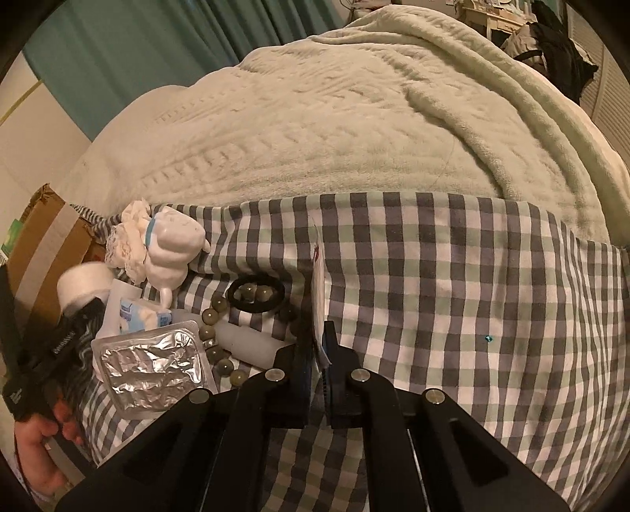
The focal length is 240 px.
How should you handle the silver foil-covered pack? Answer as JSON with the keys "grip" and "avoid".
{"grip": "hold it lightly by its edges", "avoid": "pressing on or piercing the foil"}
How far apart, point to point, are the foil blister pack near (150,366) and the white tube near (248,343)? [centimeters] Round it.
Around 7 cm.
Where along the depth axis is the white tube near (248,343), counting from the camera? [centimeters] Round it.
Around 15 cm.
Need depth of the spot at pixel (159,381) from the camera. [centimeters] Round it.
Around 13 cm.
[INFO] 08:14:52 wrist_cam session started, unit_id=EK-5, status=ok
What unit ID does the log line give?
The log line gives the unit ID as EK-5.
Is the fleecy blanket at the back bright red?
No, the blanket is a pale cream colour.
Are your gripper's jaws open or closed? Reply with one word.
Closed
